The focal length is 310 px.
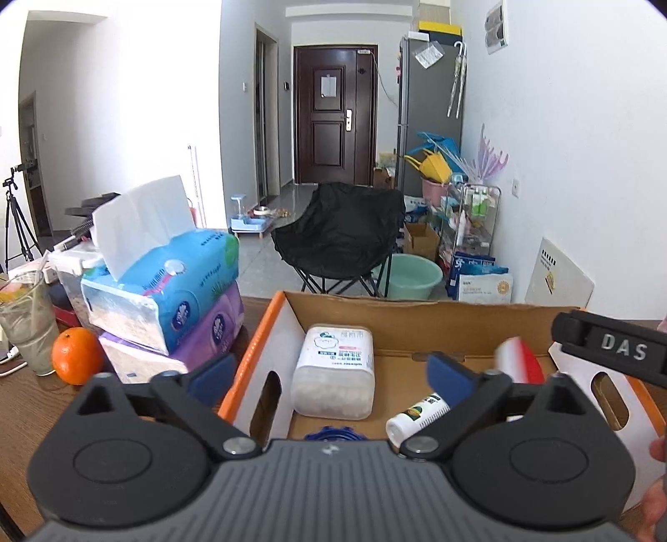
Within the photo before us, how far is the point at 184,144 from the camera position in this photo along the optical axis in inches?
88.29

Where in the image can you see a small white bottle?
(419, 418)

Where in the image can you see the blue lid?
(334, 433)

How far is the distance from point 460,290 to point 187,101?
2.439 metres

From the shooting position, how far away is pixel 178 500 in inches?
1.54

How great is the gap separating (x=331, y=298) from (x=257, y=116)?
3397mm

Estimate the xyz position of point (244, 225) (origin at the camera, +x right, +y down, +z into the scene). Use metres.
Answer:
(-0.749, -0.455, 2.578)

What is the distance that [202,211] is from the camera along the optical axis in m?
2.531

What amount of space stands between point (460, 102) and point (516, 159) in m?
1.234

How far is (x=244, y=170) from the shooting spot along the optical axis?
9.363ft

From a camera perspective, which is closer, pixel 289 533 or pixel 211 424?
pixel 289 533

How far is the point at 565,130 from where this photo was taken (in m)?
0.895

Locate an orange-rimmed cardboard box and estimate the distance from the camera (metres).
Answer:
(415, 307), 0.285 metres

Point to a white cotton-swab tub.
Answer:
(334, 375)

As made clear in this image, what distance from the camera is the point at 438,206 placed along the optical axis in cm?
224.1

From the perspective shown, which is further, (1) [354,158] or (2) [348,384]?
(1) [354,158]

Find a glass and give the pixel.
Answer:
(28, 322)

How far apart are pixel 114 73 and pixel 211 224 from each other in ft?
6.271

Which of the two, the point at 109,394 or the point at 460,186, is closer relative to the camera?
the point at 109,394

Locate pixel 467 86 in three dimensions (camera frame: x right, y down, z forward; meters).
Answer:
(1.146, -1.624, 2.101)

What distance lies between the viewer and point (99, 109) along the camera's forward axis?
2.107m

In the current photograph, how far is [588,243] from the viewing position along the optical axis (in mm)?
812
